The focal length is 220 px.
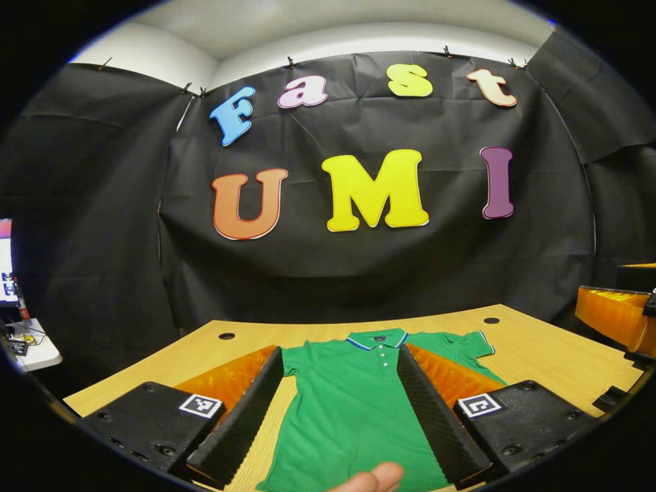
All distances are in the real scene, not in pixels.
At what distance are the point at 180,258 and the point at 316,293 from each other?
1.938ft

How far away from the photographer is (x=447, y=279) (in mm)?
677

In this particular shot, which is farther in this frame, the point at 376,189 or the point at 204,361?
the point at 376,189

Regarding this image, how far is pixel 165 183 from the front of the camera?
2.417 feet

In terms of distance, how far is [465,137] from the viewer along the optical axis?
1.949 ft

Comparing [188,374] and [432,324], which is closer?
[188,374]

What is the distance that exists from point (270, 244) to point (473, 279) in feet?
2.430

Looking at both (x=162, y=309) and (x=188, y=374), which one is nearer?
(x=188, y=374)

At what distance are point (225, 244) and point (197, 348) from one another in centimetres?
42.1

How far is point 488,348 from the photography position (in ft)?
1.080

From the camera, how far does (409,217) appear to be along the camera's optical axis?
663 mm

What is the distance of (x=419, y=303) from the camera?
68.9 centimetres

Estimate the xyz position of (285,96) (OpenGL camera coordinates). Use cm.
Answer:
(-18.0, 66.3, -65.9)

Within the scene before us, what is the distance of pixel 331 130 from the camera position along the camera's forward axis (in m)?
0.673

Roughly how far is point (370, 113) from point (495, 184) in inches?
21.18

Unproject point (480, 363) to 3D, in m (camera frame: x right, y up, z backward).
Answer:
(0.292, -0.263, -0.289)

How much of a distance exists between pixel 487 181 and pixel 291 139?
73.1 centimetres

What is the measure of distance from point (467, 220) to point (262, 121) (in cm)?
87.7

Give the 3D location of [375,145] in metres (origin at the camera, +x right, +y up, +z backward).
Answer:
(0.154, 0.384, -0.650)

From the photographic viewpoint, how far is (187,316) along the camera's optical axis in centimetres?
77.1

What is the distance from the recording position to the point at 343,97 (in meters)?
0.647
